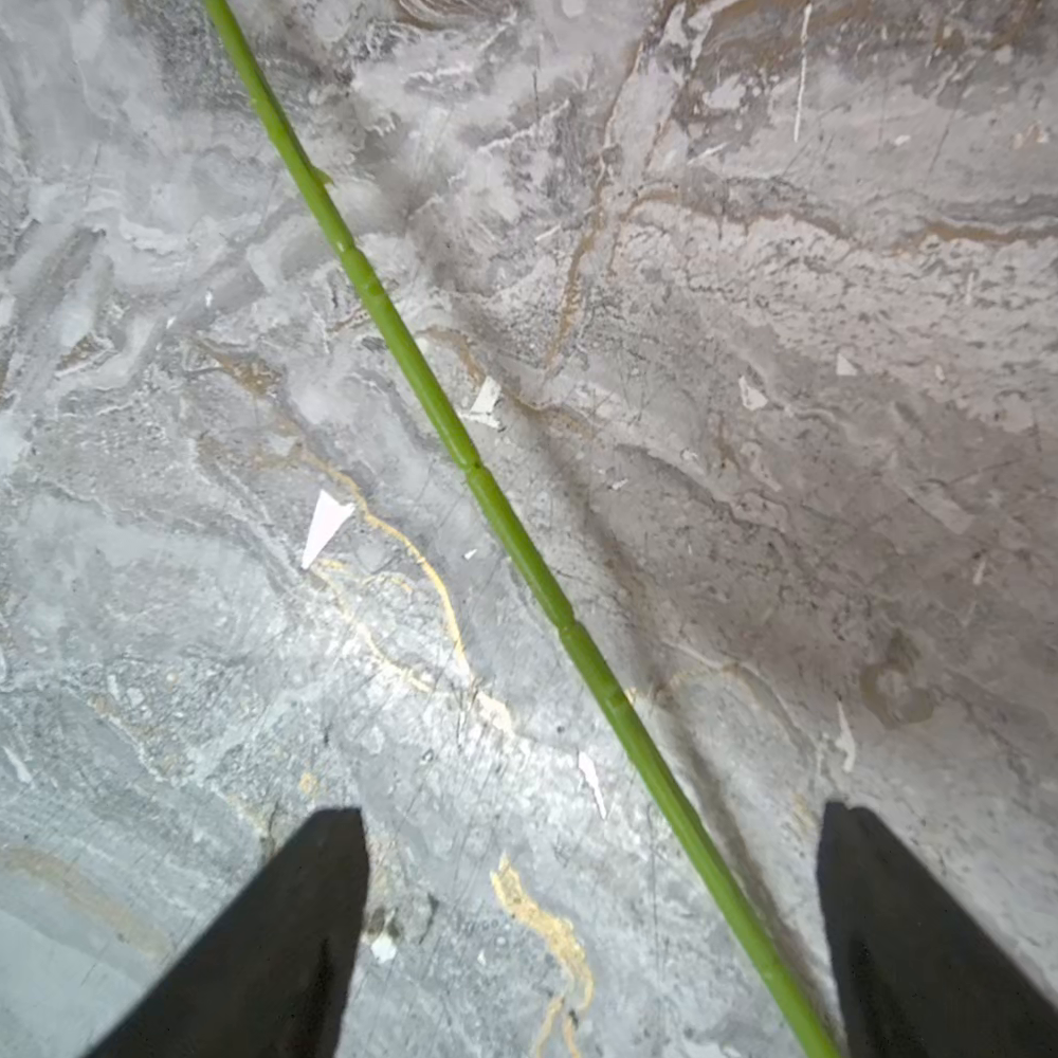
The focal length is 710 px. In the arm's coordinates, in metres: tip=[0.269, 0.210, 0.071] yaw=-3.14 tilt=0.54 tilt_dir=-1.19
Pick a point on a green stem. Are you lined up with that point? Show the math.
Green stem: pixel (514, 539)
Where the gripper would land: (662, 698)
Gap right in the picture ≈ -0.032 m
Gap up in the picture ≈ 0.032 m
Picture right, in the arm's axes = (cos(yaw), sin(yaw)) = (cos(-3.14), sin(-3.14)) = (-1.000, -0.002)
Picture up, in the arm's axes = (-sin(yaw), cos(yaw)) = (0.002, -1.000)
Move = gap right · picture right + gap up · picture up = -0.032 · (-1.000, -0.002) + 0.032 · (0.002, -1.000) = (0.032, -0.032) m
Goal = tip + move = (0.269, 0.210) + (0.032, -0.032) = (0.301, 0.178) m
Length of the move = √(0.032² + (-0.032)²) = 0.045 m
Lined up (within 0.02 m)? 0.045 ≥ 0.02, so no
